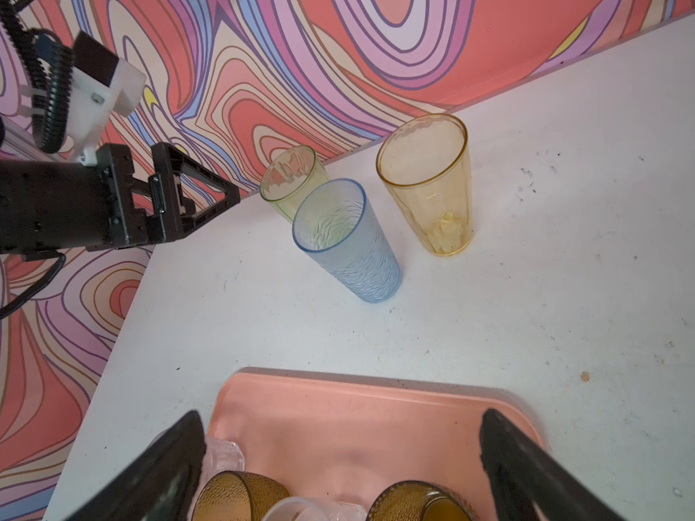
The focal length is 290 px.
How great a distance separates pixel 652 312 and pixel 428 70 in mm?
405

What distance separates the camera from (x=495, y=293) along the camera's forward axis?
1.044 feet

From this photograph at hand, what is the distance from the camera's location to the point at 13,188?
0.556ft

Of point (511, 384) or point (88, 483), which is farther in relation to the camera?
point (88, 483)

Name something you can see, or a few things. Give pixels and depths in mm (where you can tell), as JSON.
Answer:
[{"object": "tall yellow glass", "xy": [428, 180]}, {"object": "tray", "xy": [355, 419], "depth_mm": 318}]

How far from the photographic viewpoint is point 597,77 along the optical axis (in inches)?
15.20

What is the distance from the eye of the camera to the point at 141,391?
0.502 metres

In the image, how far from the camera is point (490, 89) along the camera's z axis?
0.479 metres

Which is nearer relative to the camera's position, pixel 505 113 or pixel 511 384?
pixel 511 384

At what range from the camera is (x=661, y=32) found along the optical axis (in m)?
0.376

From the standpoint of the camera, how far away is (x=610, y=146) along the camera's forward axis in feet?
1.110

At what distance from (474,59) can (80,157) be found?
505 mm

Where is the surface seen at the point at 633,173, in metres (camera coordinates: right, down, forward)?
(0.296, -0.085, 0.314)

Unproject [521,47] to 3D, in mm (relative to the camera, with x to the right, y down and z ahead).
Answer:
(253, -291, 433)

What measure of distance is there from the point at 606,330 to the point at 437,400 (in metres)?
0.158

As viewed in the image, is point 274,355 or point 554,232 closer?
point 554,232

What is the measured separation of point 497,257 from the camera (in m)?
0.335

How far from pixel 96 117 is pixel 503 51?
0.512m
